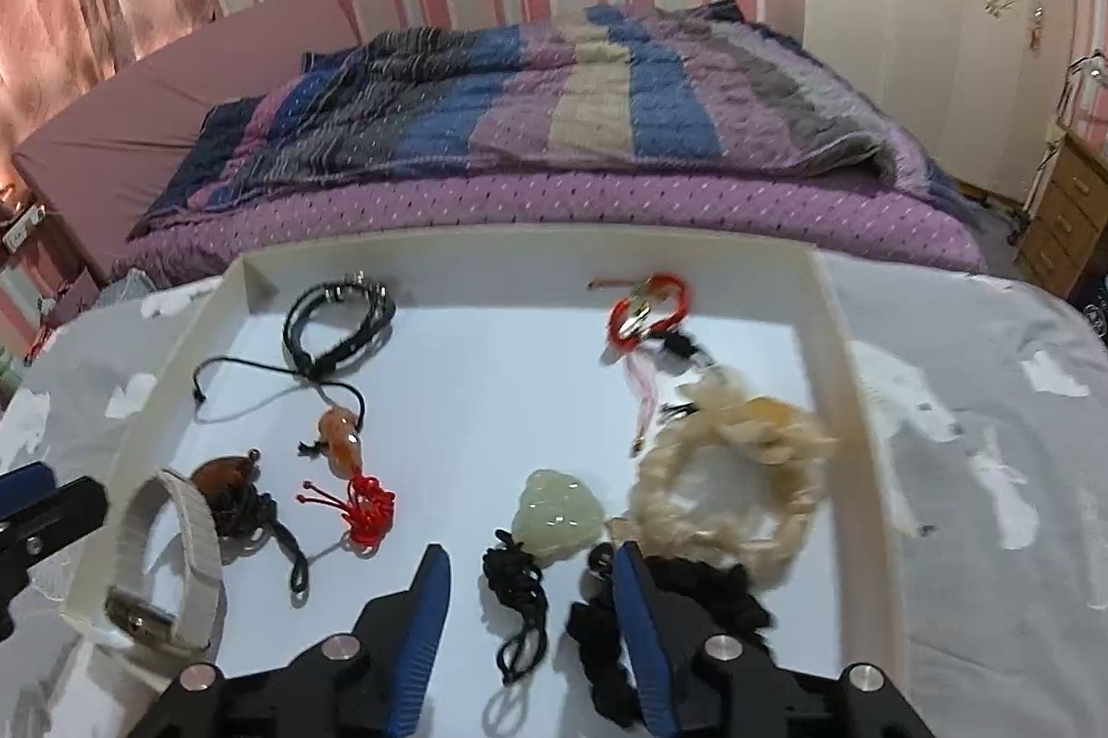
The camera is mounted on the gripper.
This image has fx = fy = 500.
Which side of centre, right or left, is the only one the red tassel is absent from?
right
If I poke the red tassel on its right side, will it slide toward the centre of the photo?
no
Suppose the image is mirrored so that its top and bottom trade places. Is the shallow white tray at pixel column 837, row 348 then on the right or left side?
right
